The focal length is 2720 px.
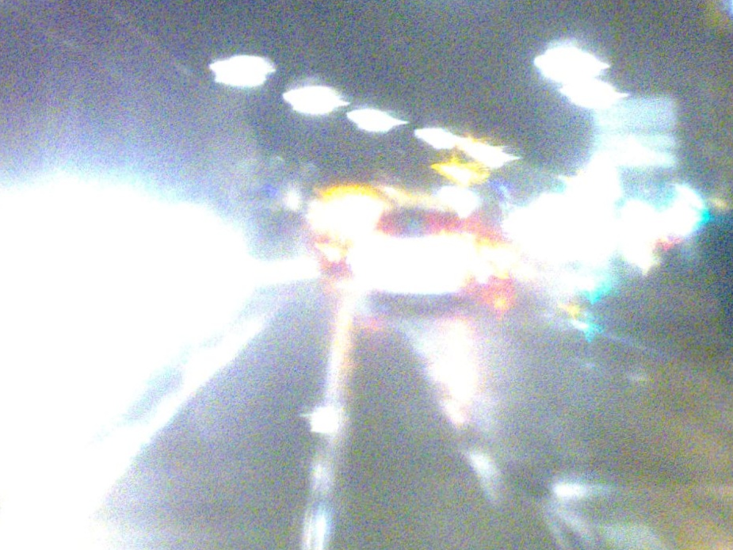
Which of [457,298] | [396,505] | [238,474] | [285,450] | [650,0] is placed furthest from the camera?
[650,0]

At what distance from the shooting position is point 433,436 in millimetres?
20344

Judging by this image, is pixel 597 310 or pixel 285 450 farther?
pixel 597 310

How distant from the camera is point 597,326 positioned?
200 ft

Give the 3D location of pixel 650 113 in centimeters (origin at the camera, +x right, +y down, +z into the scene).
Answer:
(639, -360, 6102)

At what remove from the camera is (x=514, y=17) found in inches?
2395

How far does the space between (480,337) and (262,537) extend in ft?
119

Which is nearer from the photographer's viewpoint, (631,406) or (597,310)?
(631,406)

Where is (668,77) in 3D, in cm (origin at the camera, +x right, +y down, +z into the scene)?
(675, -439, 6074)

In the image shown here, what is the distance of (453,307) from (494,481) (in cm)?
3297

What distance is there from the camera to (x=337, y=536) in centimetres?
1368

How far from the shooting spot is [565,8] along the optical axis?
60878 millimetres

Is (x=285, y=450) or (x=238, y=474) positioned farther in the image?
(x=285, y=450)

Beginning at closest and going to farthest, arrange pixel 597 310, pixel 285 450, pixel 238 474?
pixel 238 474, pixel 285 450, pixel 597 310

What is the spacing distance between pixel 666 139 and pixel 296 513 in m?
46.9

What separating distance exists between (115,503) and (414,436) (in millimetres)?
5826

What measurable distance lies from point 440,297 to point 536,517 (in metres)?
35.5

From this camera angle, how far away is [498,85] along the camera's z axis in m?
61.3

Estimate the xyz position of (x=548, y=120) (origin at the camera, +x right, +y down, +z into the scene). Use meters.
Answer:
(4.11, -3.47, 61.28)

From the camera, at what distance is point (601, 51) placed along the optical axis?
61012 millimetres

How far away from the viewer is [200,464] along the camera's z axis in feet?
58.6

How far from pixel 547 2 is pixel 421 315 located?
1347cm

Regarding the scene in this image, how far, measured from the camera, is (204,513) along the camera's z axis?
1473cm
